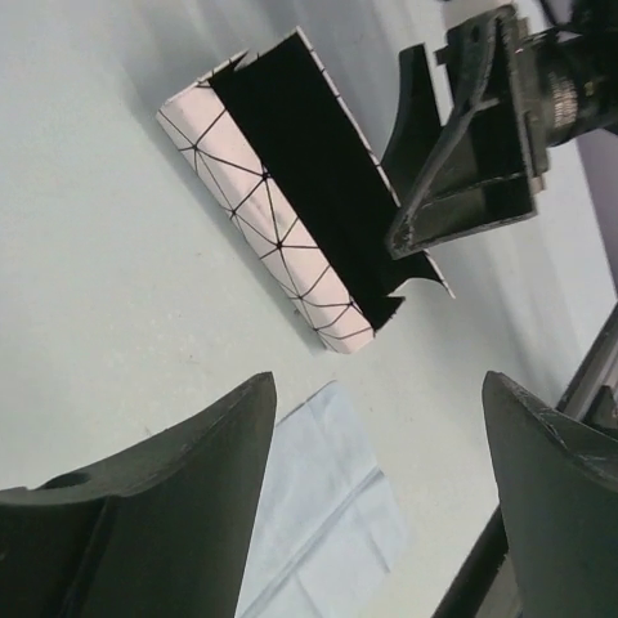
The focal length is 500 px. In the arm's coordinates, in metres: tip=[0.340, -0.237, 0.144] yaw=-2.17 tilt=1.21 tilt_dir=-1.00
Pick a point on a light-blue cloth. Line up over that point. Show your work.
Light-blue cloth: at (328, 531)
Where the gripper would land: (175, 381)
Error right in the image ≈ 0.101 m
Error up in the image ≈ -0.088 m
Image right, in the arm's axes = (cos(yaw), sin(yaw)) = (cos(-2.17), sin(-2.17)) = (-0.564, -0.826)
Image up, in the arm's axes = (-sin(yaw), cos(yaw)) = (0.826, -0.564)
Move = error right × image right + error up × image up = 0.101 × (-0.564, -0.826) + (-0.088) × (0.826, -0.564) = (-0.130, -0.034) m
New position = tip + move = (0.340, -0.237) + (-0.130, -0.034) = (0.210, -0.271) m
Distance to move = √((-0.130)² + (-0.034)²) = 0.134 m
Lined up before moving (within 0.02 m)? 0.134 ≥ 0.02, so no
